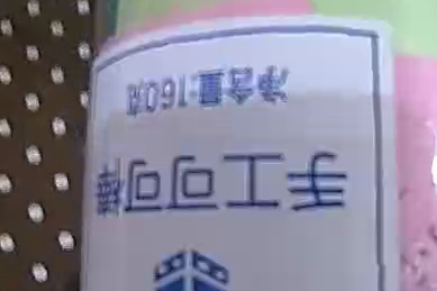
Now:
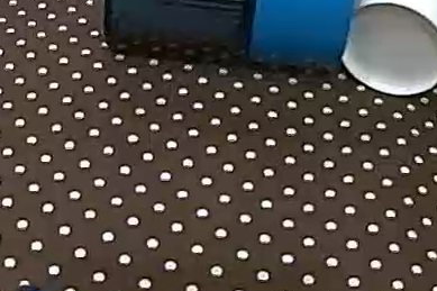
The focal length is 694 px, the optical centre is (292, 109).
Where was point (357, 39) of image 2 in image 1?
out of view
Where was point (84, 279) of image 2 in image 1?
out of view
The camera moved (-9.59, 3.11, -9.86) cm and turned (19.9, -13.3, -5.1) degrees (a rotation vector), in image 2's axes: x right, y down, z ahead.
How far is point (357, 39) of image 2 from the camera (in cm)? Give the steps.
Match in image 1: out of view, so can't triangulate
Estimated depth ~ 31.2 cm
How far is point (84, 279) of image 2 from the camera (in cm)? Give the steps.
Match in image 1: out of view, so can't triangulate
Estimated depth ~ 22.5 cm
